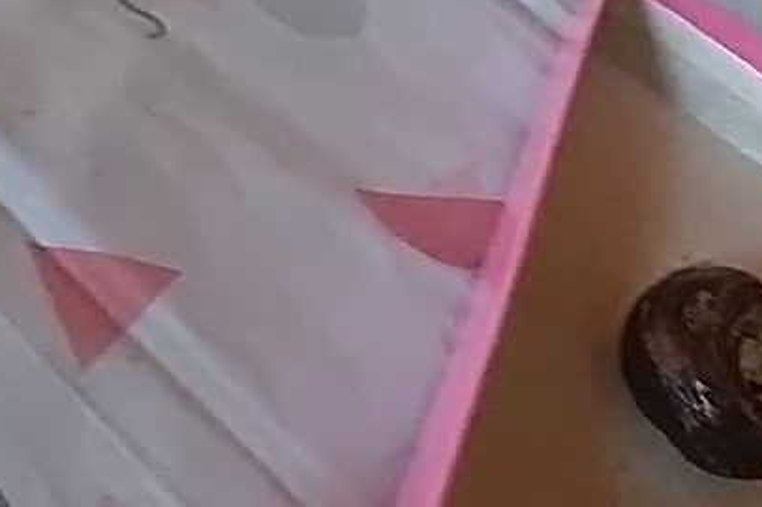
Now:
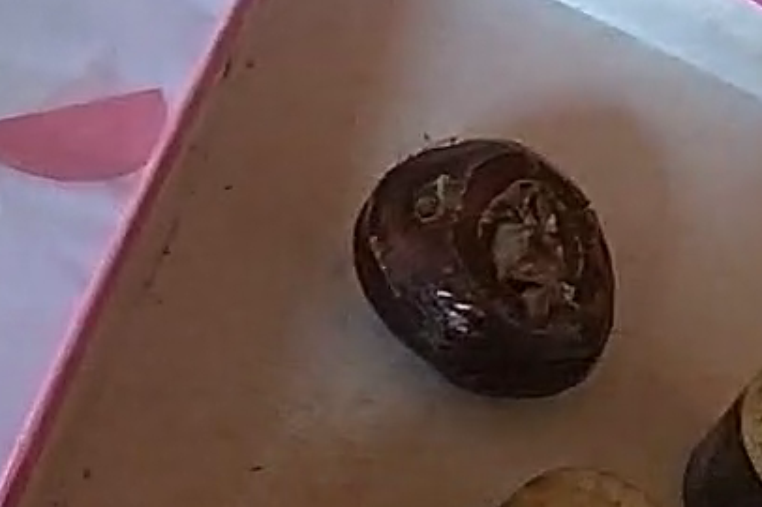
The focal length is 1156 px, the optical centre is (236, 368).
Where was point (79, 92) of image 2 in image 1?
[451, 189]
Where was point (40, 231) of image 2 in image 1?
[419, 295]
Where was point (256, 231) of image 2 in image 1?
[581, 341]
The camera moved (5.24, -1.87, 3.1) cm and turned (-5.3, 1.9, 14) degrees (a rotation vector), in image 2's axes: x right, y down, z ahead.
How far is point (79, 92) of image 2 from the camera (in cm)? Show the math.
Same point in image 1: (451, 189)
Lens distortion: small
Without the rotation = (451, 189) rotated by (5.3, -1.9, -14) degrees = (352, 37)
Parallax in x = 352 − 79 = 273 px
Pixels from centre = 352 − 236 = 116 px
Depth = (focal length × move right − pixels from centre × move ahead) ÷ parallax = (1156 × 5.24 − 116 × 3.1) ÷ 273 = (6057.44 − 359.6) ÷ 273 = 5697.84 ÷ 273 = 20.9 cm
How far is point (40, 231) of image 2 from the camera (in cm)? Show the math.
Same point in image 1: (419, 295)
Lens distortion: small
Without the rotation = (419, 295) rotated by (5.3, -1.9, -14) degrees = (346, 150)
Parallax in x = 346 − 40 = 306 px
Pixels from centre = 346 − 236 = 110 px
Depth = (focal length × move right − pixels from centre × move ahead) ÷ parallax = (1156 × 5.24 − 110 × 3.1) ÷ 306 = (6057.44 − 341) ÷ 306 = 5716.44 ÷ 306 = 18.7 cm
